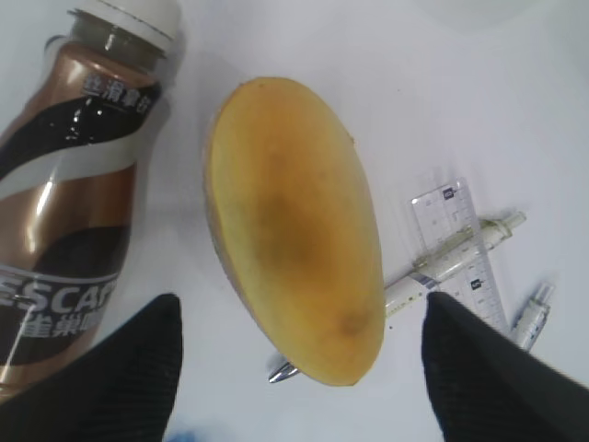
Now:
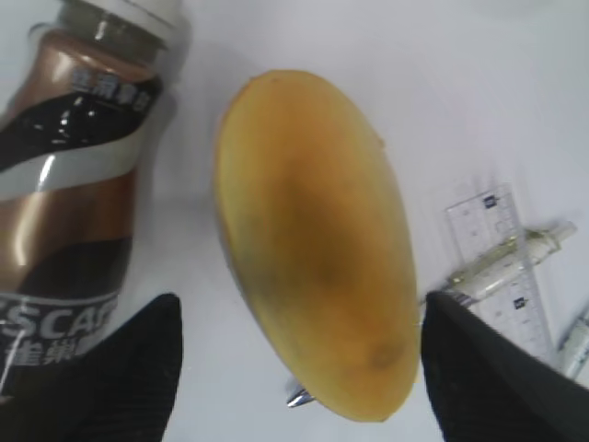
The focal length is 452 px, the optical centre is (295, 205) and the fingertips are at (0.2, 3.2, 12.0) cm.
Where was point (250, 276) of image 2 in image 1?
[237, 256]
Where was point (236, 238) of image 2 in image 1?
[226, 222]
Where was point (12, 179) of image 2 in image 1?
[28, 171]
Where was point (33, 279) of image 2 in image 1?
[45, 259]
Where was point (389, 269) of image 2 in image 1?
[357, 247]
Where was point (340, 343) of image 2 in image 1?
[315, 313]
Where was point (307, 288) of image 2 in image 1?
[286, 265]
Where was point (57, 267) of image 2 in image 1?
[66, 249]
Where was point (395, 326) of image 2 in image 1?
[362, 297]
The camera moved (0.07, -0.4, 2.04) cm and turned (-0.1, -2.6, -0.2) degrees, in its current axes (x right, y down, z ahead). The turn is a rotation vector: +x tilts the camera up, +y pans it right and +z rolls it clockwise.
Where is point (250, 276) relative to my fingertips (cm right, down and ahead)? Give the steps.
Match in image 1: (237, 256)
Lens distortion: small
Corrected for the turn = (237, 256) rotated by (0.1, 2.6, 0.2) degrees = (258, 255)
Shift in y = 255 − 276 = -21 px
Pixels from centre = 255 − 205 = 50 px
Depth = (focal length × move down − pixels from centre × move ahead) ÷ shift = (452 × (-0.4) − 50 × 2.04) ÷ (-21) = (-180.8 − 102) ÷ (-21) = -282.8 ÷ (-21) = 13.5 cm
Right of the camera = (x − centre x) × depth ÷ focal length = (250 − 295) × 13.5 ÷ 452 = -1.3 cm
Down from the camera = (y − centre y) × depth ÷ focal length = (276 − 205) × 13.5 ÷ 452 = 2.1 cm
From the fingertips = (right, down, depth) − fingertips = (-1.3, 2.1, 13.5) − (0.2, 3.2, 12.0) = (-1.5, -1.1, 1.5) cm
Between the fingers? no
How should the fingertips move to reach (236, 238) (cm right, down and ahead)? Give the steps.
Match in image 1: (226, 222)
Lens distortion: small
Corrected for the turn = (226, 222) rotated by (0.1, 2.6, 0.2) degrees = (247, 221)
Shift in y = 221 − 238 = -17 px
Pixels from centre = 221 − 205 = 16 px
Depth = (focal length × move down − pixels from centre × move ahead) ÷ shift = (452 × (-0.4) − 16 × 2.04) ÷ (-17) = (-180.8 − 32.64) ÷ (-17) = -213.44 ÷ (-17) = 12.6 cm
Right of the camera = (x − centre x) × depth ÷ focal length = (236 − 295) × 12.6 ÷ 452 = -1.6 cm
Down from the camera = (y − centre y) × depth ÷ focal length = (238 − 205) × 12.6 ÷ 452 = 0.9 cm
From the fingertips = (right, down, depth) − fingertips = (-1.6, 0.9, 12.6) − (0.2, 3.2, 12.0) = (-1.8, -2.3, 0.6) cm
Between the fingers? no
